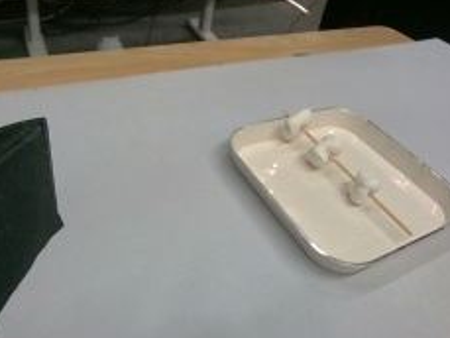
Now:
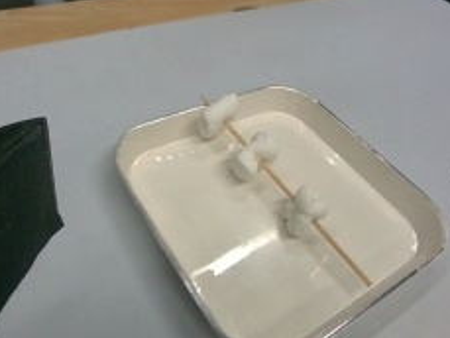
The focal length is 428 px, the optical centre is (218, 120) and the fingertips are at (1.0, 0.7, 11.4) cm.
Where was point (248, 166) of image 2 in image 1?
[322, 156]
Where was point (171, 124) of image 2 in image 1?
[263, 128]
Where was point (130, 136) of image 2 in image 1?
[238, 133]
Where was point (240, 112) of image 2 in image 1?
[311, 124]
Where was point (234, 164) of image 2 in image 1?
[311, 155]
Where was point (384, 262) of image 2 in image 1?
[421, 224]
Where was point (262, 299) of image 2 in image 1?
[336, 240]
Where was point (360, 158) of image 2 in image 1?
[400, 159]
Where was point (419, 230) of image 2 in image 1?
[445, 209]
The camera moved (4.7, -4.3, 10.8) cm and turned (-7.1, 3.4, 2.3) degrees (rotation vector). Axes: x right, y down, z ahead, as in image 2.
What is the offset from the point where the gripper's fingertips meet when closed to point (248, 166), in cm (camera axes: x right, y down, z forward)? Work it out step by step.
In image 1: (322, 156)
Lens distortion: small
Without the rotation = (322, 156) rotated by (7.1, -3.4, -2.3) degrees = (296, 99)
Parallax in y = 99 - 166 = -67 px
Pixels from centre = 99 - 120 = -21 px
Depth = (focal length * move down - pixels from centre * move ahead) / parallax = (428 * (-4.3) - (-21) * 10.8) / (-67) = (-1840.4 - (-226.8)) / (-67) = -1613.6 / (-67) = 24.1 cm
Right of the camera = (x - centre x) * depth / focal length = (248 - 218) * 24.1 / 428 = 1.7 cm
Down from the camera = (y - centre y) * depth / focal length = (166 - 120) * 24.1 / 428 = 2.6 cm
From the fingertips = (right, down, depth) - fingertips = (1.7, 2.6, 24.1) - (1.0, 0.7, 11.4) = (0.7, 1.9, 12.7) cm
Between the fingers? no
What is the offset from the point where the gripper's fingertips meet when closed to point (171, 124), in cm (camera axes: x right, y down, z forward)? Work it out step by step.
In image 1: (263, 128)
Lens distortion: small
Without the rotation = (263, 128) rotated by (7.1, -3.4, -2.3) degrees = (237, 74)
Parallax in x = 237 - 171 = 66 px
Pixels from centre = 237 - 218 = 19 px
Depth = (focal length * move right - pixels from centre * move ahead) / parallax = (428 * 4.7 - 19 * 10.8) / 66 = (2011.6 - 205.2) / 66 = 1806.4 / 66 = 27.4 cm
Right of the camera = (x - centre x) * depth / focal length = (171 - 218) * 27.4 / 428 = -3.0 cm
Down from the camera = (y - centre y) * depth / focal length = (124 - 120) * 27.4 / 428 = 0.3 cm
From the fingertips = (right, down, depth) - fingertips = (-3.0, 0.3, 27.4) - (1.0, 0.7, 11.4) = (-4.0, -0.4, 16.0) cm
Between the fingers? no
